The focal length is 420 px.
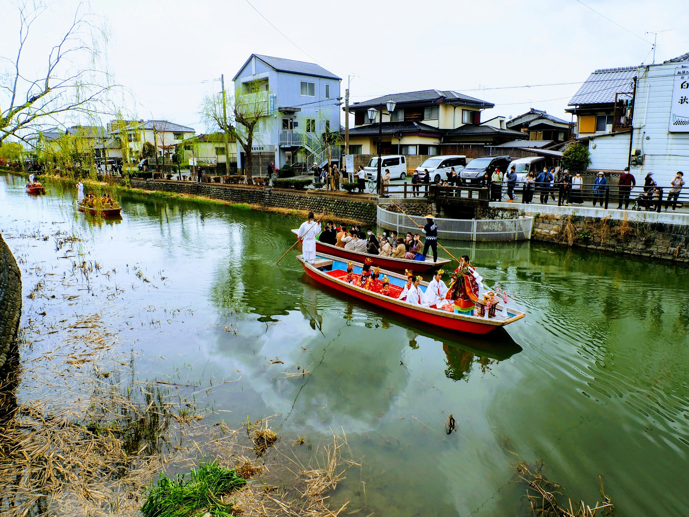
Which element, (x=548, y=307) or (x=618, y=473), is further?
(x=548, y=307)

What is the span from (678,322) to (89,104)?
571 inches

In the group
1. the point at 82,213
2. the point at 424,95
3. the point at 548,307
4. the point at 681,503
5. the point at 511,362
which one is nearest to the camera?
the point at 681,503

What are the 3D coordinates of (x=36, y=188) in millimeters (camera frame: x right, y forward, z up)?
(-24081, 33125, 5513)

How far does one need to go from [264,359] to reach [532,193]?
15.5 m

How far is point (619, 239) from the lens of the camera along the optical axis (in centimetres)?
1642

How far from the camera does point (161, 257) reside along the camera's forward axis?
17.2 meters

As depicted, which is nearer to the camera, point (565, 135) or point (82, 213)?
point (82, 213)

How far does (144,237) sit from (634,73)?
96.8 ft

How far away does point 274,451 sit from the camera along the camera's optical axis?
6.16m

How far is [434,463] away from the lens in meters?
6.00

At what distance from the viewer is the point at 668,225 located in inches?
600

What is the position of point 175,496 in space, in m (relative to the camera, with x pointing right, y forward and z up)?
(-1.96, 4.91, -2.76)

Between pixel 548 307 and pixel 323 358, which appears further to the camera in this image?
pixel 548 307

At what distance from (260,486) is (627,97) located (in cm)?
2742

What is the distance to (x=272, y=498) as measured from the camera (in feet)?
17.2

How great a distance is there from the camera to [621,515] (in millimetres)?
5102

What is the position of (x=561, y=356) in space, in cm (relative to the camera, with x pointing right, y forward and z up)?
(450, 876, -204)

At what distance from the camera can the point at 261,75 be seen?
37.7 metres

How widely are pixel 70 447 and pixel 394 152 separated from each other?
3213 cm

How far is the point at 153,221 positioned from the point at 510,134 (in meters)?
27.3

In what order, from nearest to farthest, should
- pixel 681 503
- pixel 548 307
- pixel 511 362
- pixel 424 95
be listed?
pixel 681 503 < pixel 511 362 < pixel 548 307 < pixel 424 95

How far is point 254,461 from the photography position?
19.4 feet
